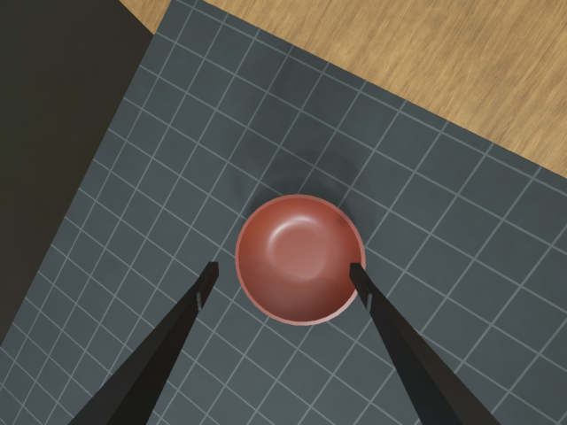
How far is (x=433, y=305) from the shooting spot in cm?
19.9

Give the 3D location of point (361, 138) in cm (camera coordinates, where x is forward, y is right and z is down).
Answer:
(21.0, 6.9, -6.6)

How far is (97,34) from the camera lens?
1.380 feet

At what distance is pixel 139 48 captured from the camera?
494 mm

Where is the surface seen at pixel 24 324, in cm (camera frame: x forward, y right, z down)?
(28.6, -31.3, 13.5)

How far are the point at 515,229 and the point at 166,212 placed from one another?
31.3 centimetres

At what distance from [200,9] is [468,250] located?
0.337m

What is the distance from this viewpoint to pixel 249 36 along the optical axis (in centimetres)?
22.9

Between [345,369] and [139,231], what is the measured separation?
0.247 metres

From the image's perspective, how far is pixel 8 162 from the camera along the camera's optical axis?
0.412m

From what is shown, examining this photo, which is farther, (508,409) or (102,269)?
(102,269)

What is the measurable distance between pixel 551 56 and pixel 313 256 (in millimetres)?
1449

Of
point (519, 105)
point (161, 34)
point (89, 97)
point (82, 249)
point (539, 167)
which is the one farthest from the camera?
point (519, 105)

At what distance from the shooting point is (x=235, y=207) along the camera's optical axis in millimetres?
233

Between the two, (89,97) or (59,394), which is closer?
(59,394)

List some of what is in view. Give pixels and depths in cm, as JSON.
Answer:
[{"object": "bowl", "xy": [299, 259], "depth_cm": 21.7}]

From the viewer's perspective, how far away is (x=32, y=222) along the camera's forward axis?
1.638ft

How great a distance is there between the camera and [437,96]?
3.388 feet
